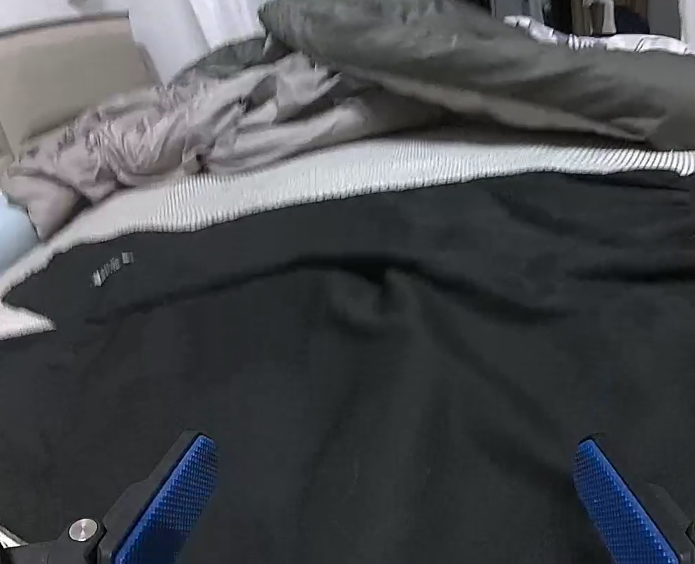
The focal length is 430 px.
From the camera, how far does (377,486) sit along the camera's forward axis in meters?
0.130

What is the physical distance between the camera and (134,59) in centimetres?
168.7

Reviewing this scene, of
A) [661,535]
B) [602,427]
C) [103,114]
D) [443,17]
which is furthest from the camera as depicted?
[103,114]

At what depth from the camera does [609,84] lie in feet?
1.532

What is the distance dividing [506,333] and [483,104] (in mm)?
524

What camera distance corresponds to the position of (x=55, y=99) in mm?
1212

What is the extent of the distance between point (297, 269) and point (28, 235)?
93.7cm

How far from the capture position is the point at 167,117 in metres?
0.914

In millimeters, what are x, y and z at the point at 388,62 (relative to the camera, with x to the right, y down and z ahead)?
(60, -366, 644)

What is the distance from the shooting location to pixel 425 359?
16.6cm

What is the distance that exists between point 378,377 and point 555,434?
7.1 centimetres

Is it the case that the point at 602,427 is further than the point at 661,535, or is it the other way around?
the point at 602,427

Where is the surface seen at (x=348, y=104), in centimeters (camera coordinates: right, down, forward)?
(-0.3, -34.6, 78.6)

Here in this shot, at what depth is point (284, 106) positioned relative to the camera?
786 millimetres

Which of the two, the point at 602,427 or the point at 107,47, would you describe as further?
the point at 107,47

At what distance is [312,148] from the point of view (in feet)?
2.658

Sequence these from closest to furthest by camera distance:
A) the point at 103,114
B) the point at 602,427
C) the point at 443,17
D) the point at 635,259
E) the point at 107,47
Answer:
1. the point at 602,427
2. the point at 635,259
3. the point at 443,17
4. the point at 103,114
5. the point at 107,47

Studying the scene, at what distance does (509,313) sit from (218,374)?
13.6cm

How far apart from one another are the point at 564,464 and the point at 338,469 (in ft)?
0.254

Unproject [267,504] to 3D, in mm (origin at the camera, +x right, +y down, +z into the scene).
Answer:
(-29, 76, 133)

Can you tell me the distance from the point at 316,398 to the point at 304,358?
2.3 centimetres

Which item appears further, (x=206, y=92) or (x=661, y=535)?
(x=206, y=92)

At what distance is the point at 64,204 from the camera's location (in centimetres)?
89.6
